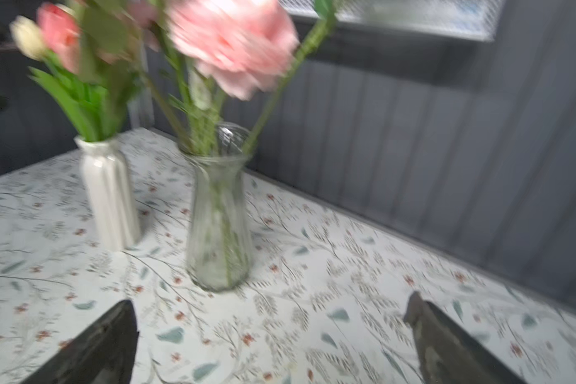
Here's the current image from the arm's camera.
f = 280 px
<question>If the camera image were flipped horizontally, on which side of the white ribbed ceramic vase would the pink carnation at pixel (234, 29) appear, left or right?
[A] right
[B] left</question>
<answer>[B] left</answer>
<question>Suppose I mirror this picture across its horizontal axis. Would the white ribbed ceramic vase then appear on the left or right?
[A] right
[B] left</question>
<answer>[B] left</answer>
